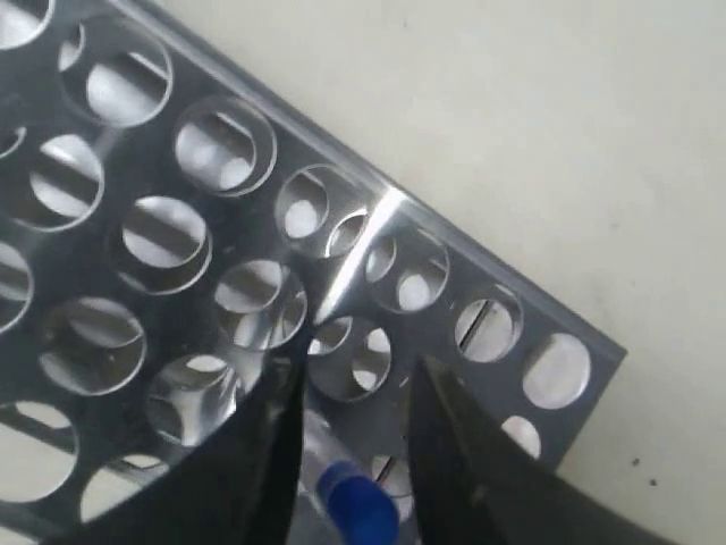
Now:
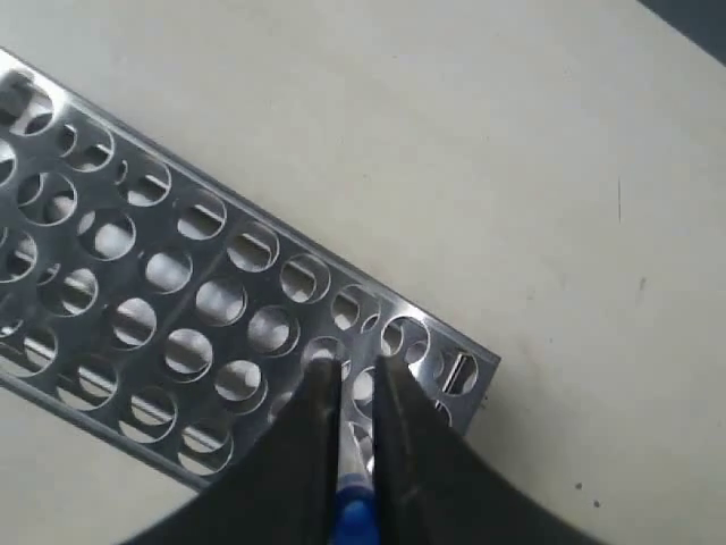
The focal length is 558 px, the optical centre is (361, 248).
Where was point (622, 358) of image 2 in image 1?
[716, 308]
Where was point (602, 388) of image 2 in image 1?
[686, 346]
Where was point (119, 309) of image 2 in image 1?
out of view
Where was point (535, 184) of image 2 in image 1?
[649, 58]
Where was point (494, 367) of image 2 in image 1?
[615, 364]
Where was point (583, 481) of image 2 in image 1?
[644, 459]
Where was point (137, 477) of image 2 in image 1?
[52, 461]
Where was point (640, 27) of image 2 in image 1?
out of view
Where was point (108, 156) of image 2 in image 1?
out of view
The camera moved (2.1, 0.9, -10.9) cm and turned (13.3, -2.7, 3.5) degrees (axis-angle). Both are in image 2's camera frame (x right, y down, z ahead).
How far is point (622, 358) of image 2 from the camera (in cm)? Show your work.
Match in image 1: (716, 308)
Lens distortion: small
Corrected for the turn = (716, 308) rotated by (-13.3, 2.7, -3.5) degrees = (781, 424)
Parallax in x = 781 - 622 = 159 px
Pixels from centre = 781 - 361 = 420 px
Depth = (focal length × move right - pixels from centre × move ahead) / parallax = (558 × 2.1 - 420 × (-10.9)) / 159 = (1171.8 - (-4578)) / 159 = 5749.8 / 159 = 36.2 cm
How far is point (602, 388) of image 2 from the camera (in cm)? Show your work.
Match in image 1: (686, 346)
Lens distortion: small
Corrected for the turn = (686, 346) rotated by (-13.3, 2.7, -3.5) degrees = (757, 469)
Parallax in x = 757 - 602 = 155 px
Pixels from centre = 757 - 361 = 396 px
Depth = (focal length × move right - pixels from centre × move ahead) / parallax = (558 × 2.1 - 396 × (-10.9)) / 155 = (1171.8 - (-4316.4)) / 155 = 5488.2 / 155 = 35.4 cm
